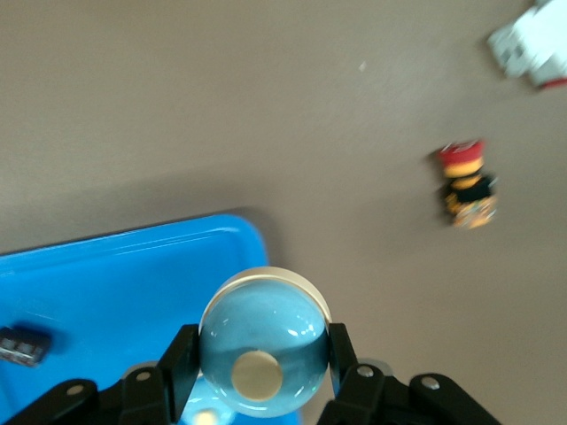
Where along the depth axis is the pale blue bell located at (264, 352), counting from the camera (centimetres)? 13.1 cm
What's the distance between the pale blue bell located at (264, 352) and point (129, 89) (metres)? 0.286 m
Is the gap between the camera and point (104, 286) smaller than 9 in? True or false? false
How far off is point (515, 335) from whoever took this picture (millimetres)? 378 mm
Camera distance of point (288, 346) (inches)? 5.3 in
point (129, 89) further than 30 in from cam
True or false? false
